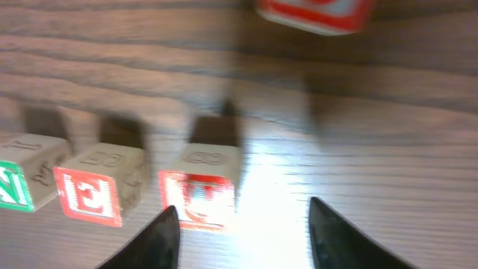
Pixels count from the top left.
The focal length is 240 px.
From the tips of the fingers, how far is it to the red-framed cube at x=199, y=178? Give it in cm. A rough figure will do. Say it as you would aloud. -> two centimetres
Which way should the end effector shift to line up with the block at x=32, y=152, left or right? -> left
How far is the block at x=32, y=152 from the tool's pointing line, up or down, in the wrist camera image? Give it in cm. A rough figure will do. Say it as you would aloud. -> one centimetre up
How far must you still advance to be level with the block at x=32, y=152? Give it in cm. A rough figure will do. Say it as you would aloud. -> four centimetres
